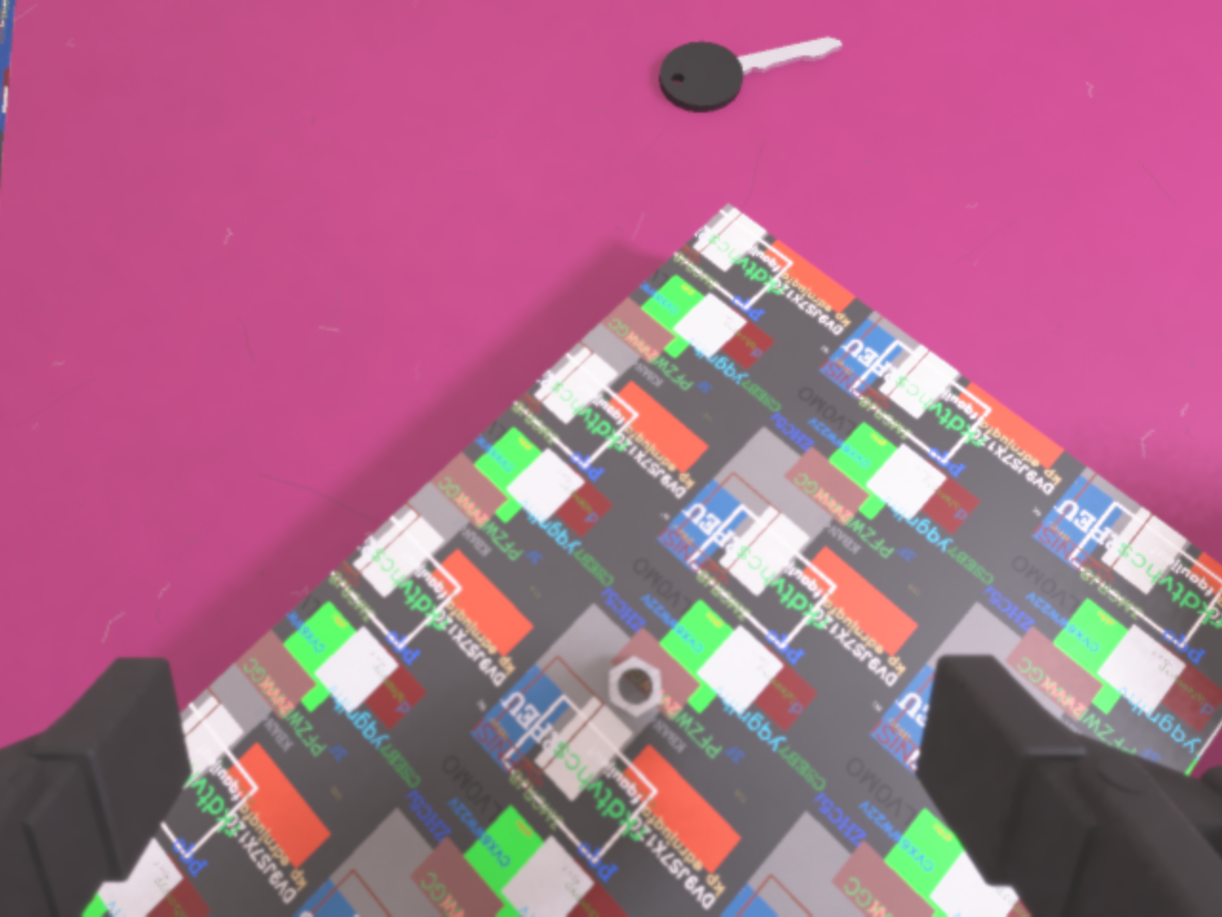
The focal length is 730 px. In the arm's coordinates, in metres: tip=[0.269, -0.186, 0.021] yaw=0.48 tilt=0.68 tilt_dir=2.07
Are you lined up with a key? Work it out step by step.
Key: at (724, 71)
Going straight down, the gripper lands at: (551, 715)
Error right in the picture ≈ 0.055 m
Error up in the picture ≈ 0.183 m
Picture right, in the arm's axes = (cos(yaw), sin(yaw)) = (cos(0.48), sin(0.48)) = (0.887, 0.462)
Picture up, in the arm's axes = (-sin(yaw), cos(yaw)) = (-0.462, 0.887)
Move = error right · picture right + error up · picture up = 0.055 · (0.887, 0.462) + 0.183 · (-0.462, 0.887) = (-0.036, 0.188) m
Goal = tip + move = (0.269, -0.186) + (-0.036, 0.188) = (0.233, 0.002) m
Distance to move = √((-0.036)² + 0.188²) = 0.191 m
Lined up (within 0.02 m)? 0.191 ≥ 0.02, so no
